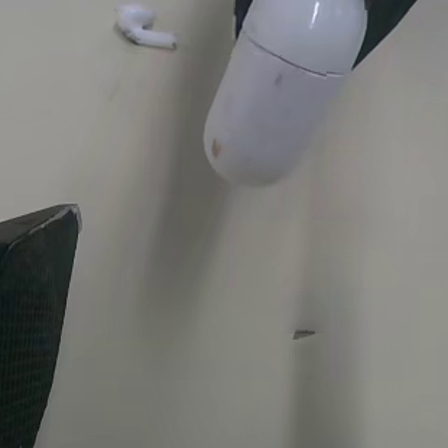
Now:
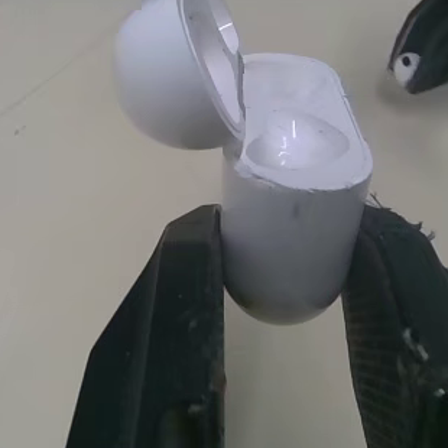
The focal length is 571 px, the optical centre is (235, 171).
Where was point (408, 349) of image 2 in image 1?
on the gripper
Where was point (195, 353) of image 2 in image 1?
on the gripper
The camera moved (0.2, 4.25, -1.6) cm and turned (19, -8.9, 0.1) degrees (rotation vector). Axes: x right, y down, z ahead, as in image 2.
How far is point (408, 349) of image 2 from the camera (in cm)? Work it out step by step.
In image 1: it moves with the camera, so can't triangulate
Estimated depth ≈ 6.2 cm
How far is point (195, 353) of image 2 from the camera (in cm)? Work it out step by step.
In image 1: it moves with the camera, so can't triangulate
Estimated depth ≈ 6.2 cm
